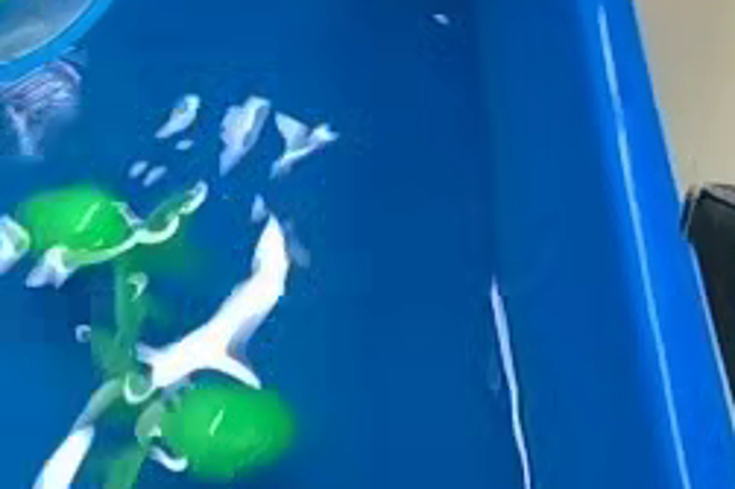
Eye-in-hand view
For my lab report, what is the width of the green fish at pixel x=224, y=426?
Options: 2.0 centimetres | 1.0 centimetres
2.0 centimetres

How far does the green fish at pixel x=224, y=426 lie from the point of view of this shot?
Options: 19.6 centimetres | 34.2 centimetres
19.6 centimetres

